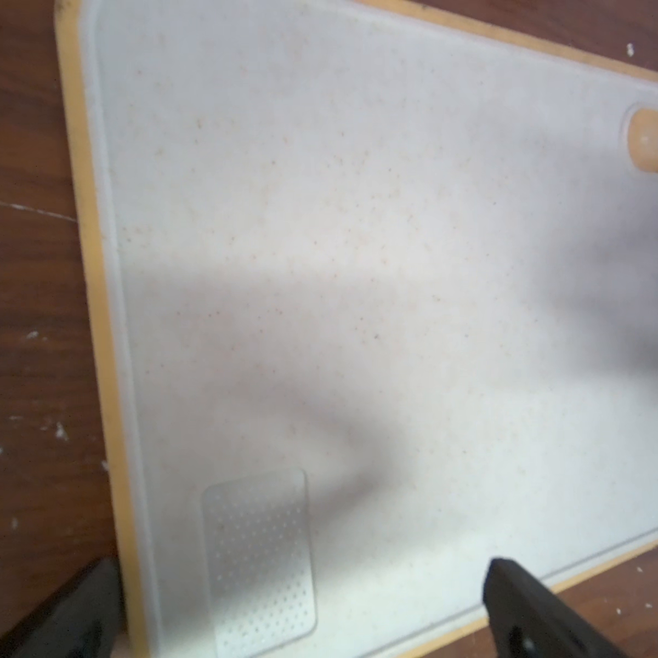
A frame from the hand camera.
(1) What's the vertical misalignment between the gripper heading and the cutting board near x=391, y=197, seen in the wrist cam in meters?
Solution: 0.075m up
(2) How big is the sideways gap from the hand to the cutting board, and which way in meters?
Solution: 0.028m to the right
(3) Quick check: fingertips to the cutting board, along the approach axis, how far in meters?
Solution: around 0.060m
